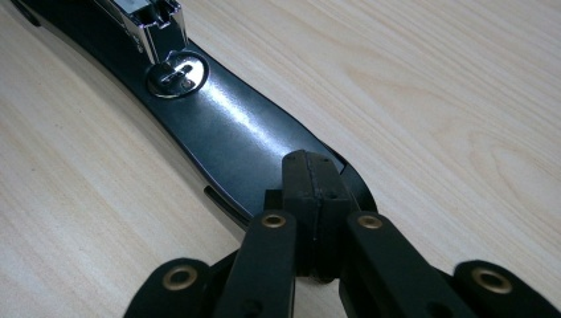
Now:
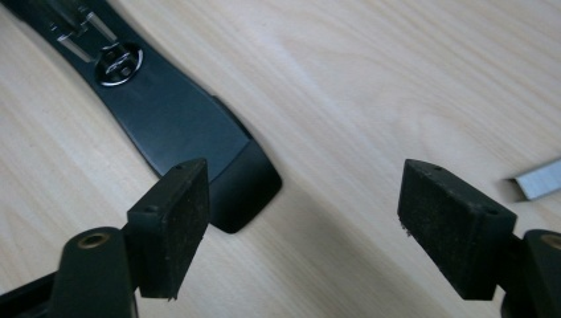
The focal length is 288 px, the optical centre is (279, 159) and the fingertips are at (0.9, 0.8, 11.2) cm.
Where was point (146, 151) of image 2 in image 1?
[215, 176]
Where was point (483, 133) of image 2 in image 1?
[552, 166]
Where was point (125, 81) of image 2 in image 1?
[184, 94]
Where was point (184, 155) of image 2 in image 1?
[268, 183]
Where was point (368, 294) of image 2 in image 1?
out of view
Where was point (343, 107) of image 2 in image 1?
[417, 137]
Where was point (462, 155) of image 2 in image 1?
[542, 188]
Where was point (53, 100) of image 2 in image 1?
[72, 113]
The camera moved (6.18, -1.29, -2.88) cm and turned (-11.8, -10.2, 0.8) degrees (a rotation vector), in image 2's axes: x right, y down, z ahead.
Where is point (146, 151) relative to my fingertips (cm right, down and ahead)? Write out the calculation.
In image 1: (215, 176)
Lens distortion: small
Corrected for the turn = (215, 176) rotated by (11.8, 10.2, -0.8) degrees = (267, 117)
Shift in x = 267 − 146 = 121 px
Pixels from centre = 267 − 279 = -12 px
Depth = (focal length × move right − pixels from centre × move ahead) ÷ shift = (288 × 6.18 − (-12) × (-2.88)) ÷ 121 = (1779.84 − 34.56) ÷ 121 = 1745.28 ÷ 121 = 14.4 cm
Right of the camera = (x − centre x) × depth ÷ focal length = (146 − 279) × 14.4 ÷ 288 = -6.7 cm
Down from the camera = (y − centre y) × depth ÷ focal length = (151 − 159) × 14.4 ÷ 288 = -0.4 cm
From the fingertips = (right, down, depth) − fingertips = (-6.7, -0.4, 14.4) − (0.9, 0.8, 11.2) = (-7.6, -1.2, 3.2) cm
Between the fingers? no
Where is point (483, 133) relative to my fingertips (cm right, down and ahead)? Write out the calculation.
In image 1: (552, 166)
Lens distortion: small
Corrected for the turn = (552, 166) rotated by (11.8, 10.2, -0.8) degrees = (678, 95)
Shift in x = 678 − 483 = 195 px
Pixels from centre = 678 − 279 = 399 px
Depth = (focal length × move right − pixels from centre × move ahead) ÷ shift = (288 × 6.18 − 399 × (-2.88)) ÷ 195 = (1779.84 − (-1149.12)) ÷ 195 = 2928.96 ÷ 195 = 15.0 cm
Right of the camera ≈ 10.8 cm
Down from the camera ≈ -1.4 cm
From the fingertips = (right, down, depth) − fingertips = (10.8, -1.4, 15.0) − (0.9, 0.8, 11.2) = (9.9, -2.2, 3.8) cm
Between the fingers? no
